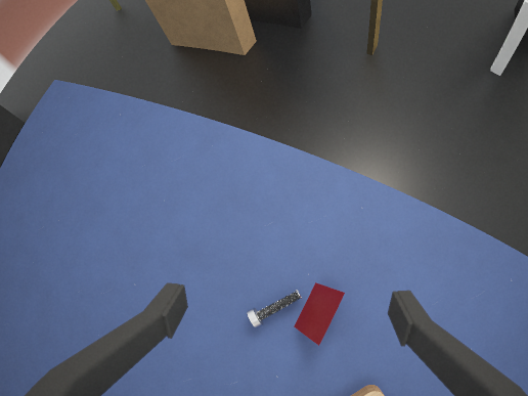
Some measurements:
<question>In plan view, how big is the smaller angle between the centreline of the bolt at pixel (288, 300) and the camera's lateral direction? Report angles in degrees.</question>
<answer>28 deg.</answer>
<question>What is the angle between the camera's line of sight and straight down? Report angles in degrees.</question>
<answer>24 deg.</answer>
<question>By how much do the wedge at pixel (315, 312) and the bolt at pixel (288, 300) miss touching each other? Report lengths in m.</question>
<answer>0.010 m.</answer>
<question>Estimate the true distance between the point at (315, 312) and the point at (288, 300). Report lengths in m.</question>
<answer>0.035 m.</answer>
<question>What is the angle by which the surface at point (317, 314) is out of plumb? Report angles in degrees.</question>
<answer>32 deg.</answer>
